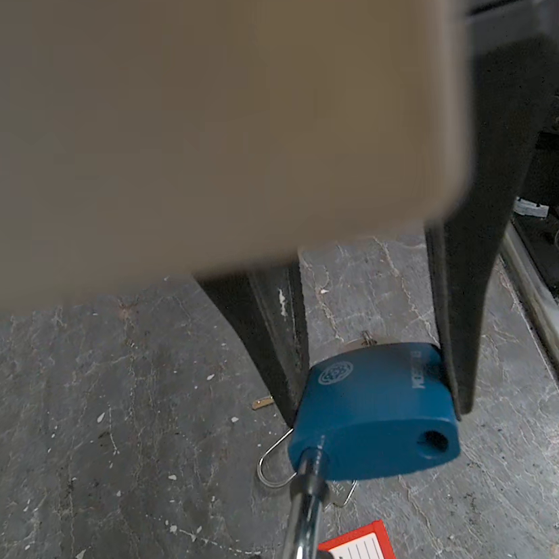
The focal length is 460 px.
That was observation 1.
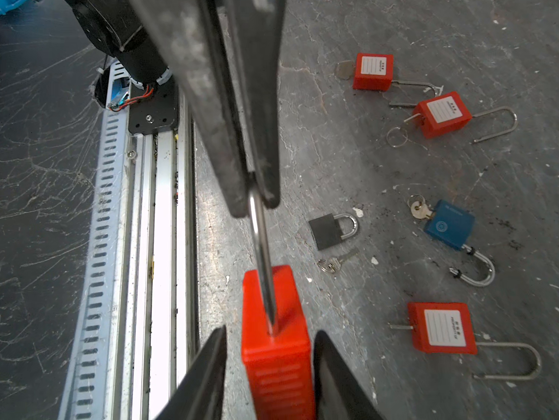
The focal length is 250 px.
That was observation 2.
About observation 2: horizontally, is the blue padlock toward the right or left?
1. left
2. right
2.
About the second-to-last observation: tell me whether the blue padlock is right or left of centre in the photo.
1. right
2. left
1.
